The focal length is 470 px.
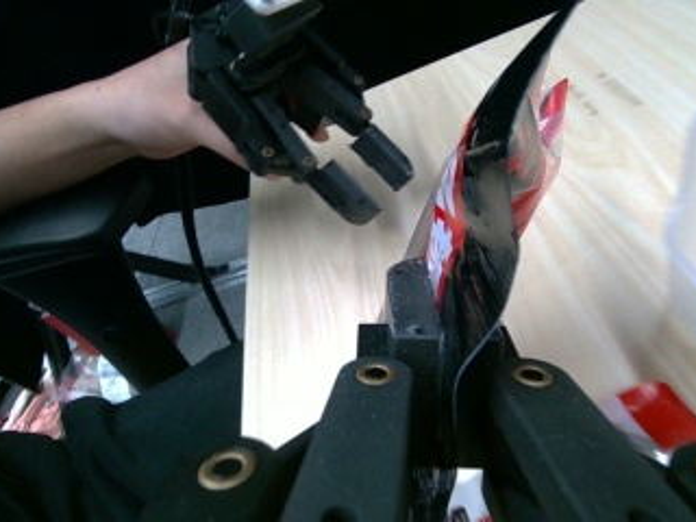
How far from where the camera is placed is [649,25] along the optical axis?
35.0cm

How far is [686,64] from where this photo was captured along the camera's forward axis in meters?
0.31

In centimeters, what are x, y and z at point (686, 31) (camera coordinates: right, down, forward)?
(24.9, -16.9, 32.8)

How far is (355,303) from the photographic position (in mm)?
281

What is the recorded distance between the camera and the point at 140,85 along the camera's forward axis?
296mm

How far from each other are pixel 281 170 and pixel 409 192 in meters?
0.10

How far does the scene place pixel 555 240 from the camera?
0.836ft

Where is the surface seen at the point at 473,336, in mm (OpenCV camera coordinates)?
(20, 12, 73)

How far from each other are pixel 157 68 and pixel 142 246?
138.8cm

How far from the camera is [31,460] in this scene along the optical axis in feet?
1.06

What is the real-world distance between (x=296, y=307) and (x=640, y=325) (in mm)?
188

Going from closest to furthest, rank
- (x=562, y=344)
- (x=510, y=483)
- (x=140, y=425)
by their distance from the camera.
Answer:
(x=510, y=483)
(x=562, y=344)
(x=140, y=425)

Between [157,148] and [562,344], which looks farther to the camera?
[157,148]

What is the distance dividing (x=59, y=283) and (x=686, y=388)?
0.41 m

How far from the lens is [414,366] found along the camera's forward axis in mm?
77

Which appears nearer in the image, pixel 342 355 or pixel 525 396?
pixel 525 396

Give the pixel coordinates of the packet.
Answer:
[486,205]

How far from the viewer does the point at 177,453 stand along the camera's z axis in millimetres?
304
